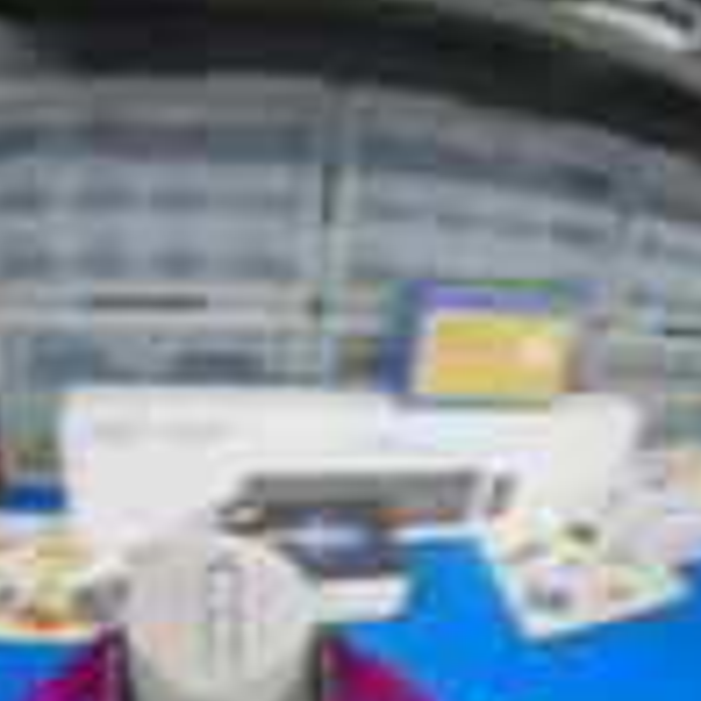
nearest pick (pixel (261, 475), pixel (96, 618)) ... pixel (96, 618)
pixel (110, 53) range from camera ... 524 mm
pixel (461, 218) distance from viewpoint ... 514 mm
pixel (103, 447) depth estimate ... 458 mm
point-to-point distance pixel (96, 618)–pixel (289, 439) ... 209 mm
